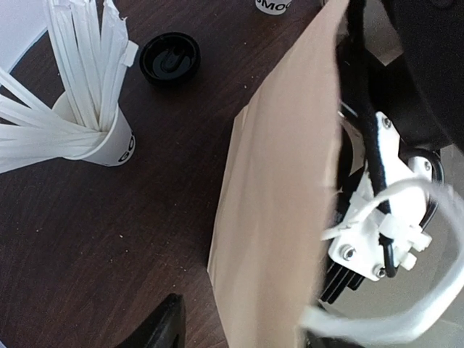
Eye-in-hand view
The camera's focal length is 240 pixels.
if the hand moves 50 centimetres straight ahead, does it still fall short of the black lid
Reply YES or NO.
NO
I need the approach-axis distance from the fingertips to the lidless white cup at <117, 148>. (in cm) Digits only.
18.0
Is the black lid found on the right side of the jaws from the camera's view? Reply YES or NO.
NO
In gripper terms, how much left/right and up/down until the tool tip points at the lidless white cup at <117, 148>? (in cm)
left 14.0 / up 1.7
